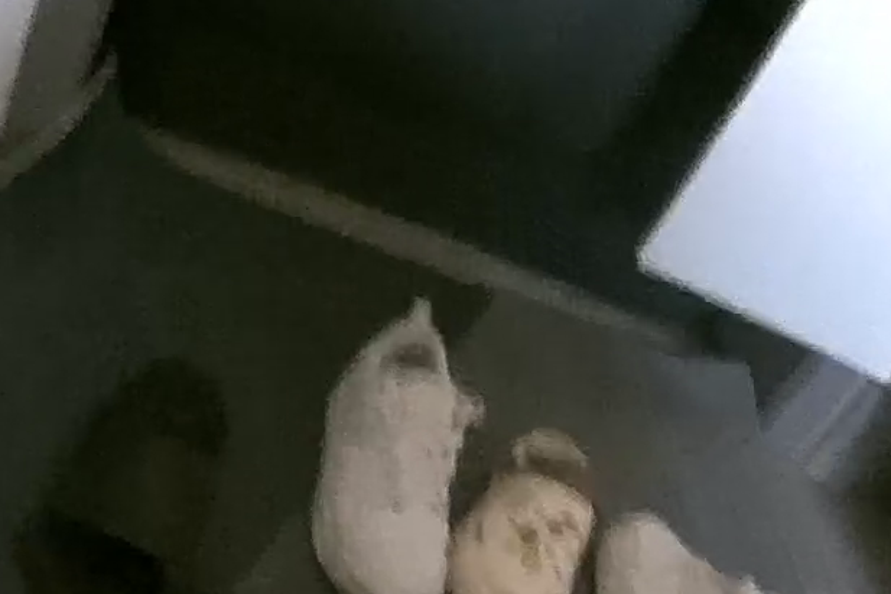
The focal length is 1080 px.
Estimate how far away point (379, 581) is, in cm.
79.9
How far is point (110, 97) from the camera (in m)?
1.198
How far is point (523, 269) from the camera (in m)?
1.313
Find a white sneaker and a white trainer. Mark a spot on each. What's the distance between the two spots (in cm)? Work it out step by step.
White sneaker: at (396, 411), depth ~ 86.5 cm
White trainer: at (516, 554), depth ~ 84.4 cm
Offset in the image plane ~ 14.9 cm
Depth offset = 86.5 - 84.4 = 2.1 cm
Distance = sqrt(offset in the image plane**2 + depth offset**2) = sqrt(14.9**2 + 2.1**2) = 15.0 cm
